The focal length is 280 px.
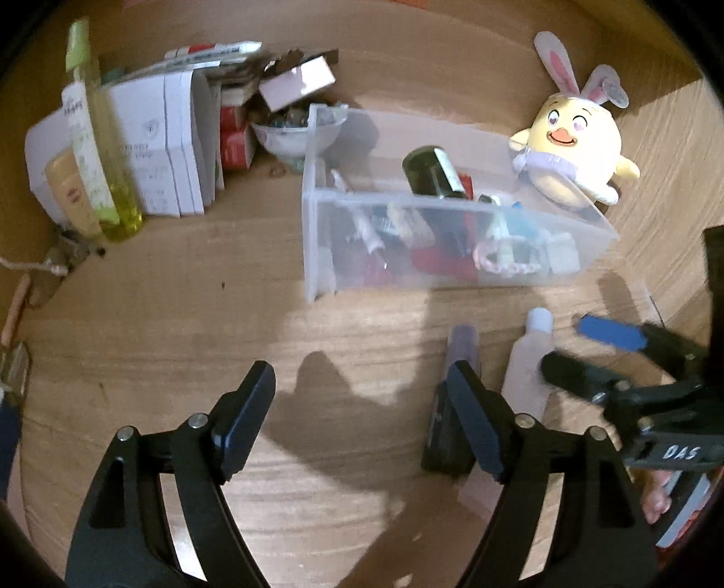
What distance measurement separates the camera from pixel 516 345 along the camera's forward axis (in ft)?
0.505

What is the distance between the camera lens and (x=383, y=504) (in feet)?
0.343

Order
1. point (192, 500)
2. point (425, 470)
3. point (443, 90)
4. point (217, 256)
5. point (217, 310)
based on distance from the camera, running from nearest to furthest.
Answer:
point (192, 500) → point (425, 470) → point (217, 310) → point (217, 256) → point (443, 90)

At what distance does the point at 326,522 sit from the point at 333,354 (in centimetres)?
9.2

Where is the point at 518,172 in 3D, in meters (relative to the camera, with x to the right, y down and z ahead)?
(0.193, -0.149, 0.282)

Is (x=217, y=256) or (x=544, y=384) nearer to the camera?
(x=544, y=384)

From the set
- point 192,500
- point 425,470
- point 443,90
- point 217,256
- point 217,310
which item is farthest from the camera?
point 443,90

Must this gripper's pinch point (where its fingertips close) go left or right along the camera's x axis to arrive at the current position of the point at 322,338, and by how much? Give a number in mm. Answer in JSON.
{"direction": "left", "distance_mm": 22}

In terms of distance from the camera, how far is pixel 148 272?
0.169 meters

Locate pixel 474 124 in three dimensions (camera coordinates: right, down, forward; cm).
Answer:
(17.2, -25.6, 34.2)

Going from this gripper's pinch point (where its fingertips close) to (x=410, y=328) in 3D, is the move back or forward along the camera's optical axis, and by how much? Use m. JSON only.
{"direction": "forward", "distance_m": 0.040}

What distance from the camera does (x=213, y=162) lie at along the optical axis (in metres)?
0.209

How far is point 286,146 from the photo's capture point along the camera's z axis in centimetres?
24.3

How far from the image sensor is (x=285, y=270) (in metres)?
0.187

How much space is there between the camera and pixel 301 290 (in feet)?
0.585

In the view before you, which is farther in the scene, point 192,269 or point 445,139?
point 445,139

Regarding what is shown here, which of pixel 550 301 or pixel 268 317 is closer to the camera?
pixel 268 317

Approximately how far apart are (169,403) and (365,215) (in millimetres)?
145

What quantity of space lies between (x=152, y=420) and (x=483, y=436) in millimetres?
160

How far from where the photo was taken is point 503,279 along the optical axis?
0.635 feet

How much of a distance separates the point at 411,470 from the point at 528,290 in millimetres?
172

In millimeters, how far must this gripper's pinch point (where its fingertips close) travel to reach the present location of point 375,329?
40

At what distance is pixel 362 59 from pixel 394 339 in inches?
12.90

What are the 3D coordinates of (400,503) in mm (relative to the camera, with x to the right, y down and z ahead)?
(19, 101, 105)

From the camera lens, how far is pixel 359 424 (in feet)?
0.426

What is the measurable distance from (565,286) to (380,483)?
23.9cm

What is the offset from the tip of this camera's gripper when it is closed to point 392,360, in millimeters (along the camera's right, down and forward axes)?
(18, 4, 24)
